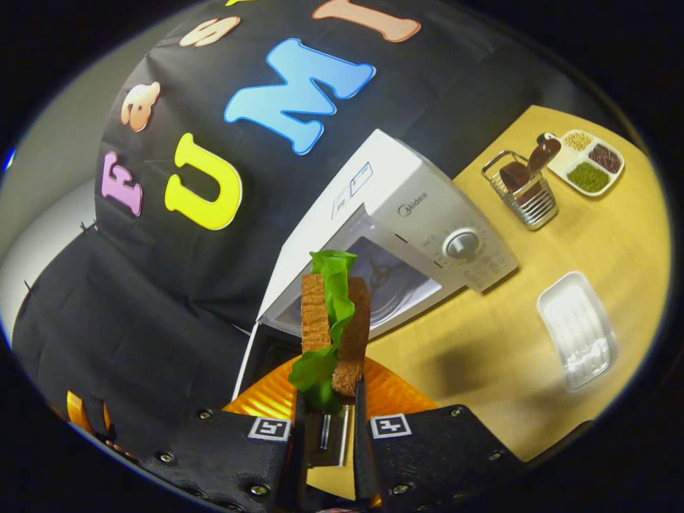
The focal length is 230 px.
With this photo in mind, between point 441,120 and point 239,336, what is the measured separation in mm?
1047

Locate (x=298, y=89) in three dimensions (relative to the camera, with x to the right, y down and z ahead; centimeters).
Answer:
(-9.6, -45.9, 40.1)

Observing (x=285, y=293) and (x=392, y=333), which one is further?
(x=392, y=333)

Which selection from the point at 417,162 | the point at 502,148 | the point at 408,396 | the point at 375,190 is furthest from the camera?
the point at 502,148

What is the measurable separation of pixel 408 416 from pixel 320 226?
12.40 inches

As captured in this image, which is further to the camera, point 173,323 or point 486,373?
point 173,323

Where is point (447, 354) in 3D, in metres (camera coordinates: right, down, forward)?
(0.174, 0.179, 0.313)

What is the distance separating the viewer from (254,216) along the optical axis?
2.087ft

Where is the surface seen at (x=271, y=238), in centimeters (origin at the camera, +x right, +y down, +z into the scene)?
(-21.6, -6.4, 68.1)

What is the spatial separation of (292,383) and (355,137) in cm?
55.6

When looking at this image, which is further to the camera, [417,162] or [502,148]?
[502,148]

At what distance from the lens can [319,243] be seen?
298 millimetres

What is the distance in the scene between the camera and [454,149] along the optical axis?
455 mm

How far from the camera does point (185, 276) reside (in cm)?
75.3

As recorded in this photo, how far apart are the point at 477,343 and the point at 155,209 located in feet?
3.272

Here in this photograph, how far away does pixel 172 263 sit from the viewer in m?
0.730

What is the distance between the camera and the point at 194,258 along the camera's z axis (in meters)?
0.732

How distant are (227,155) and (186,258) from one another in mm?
483

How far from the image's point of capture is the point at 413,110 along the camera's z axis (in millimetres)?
415

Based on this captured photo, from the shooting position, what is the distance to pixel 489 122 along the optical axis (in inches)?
15.00

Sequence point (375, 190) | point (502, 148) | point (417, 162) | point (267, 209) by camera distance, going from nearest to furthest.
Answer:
point (417, 162) < point (375, 190) < point (502, 148) < point (267, 209)

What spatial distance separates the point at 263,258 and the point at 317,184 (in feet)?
1.121

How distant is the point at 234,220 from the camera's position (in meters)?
0.643
